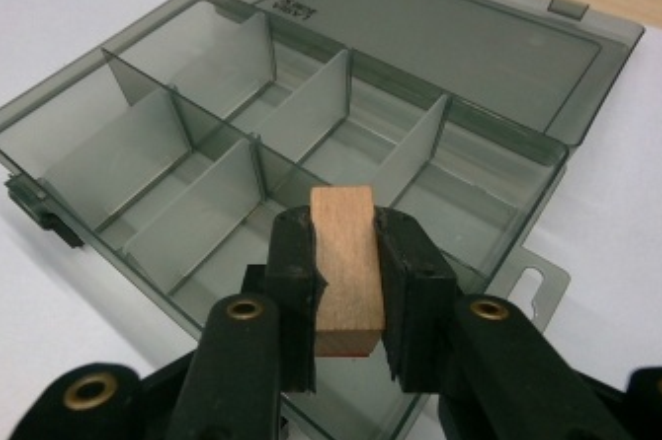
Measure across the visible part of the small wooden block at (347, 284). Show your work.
Actual size ~ 3.4 cm
Endpoints: (345, 188), (350, 356)
Apparent size = sqrt((350 - 345)**2 + (356 - 188)**2) = 168 px
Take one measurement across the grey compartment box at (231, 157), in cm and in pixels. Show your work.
Actual size ~ 21.0 cm
Endpoints: (3, 163), (570, 150)
Apparent size = sqrt((570 - 3)**2 + (163 - 150)**2) = 567 px
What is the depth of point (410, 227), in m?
0.082
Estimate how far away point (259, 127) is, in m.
0.165
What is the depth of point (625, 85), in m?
0.224
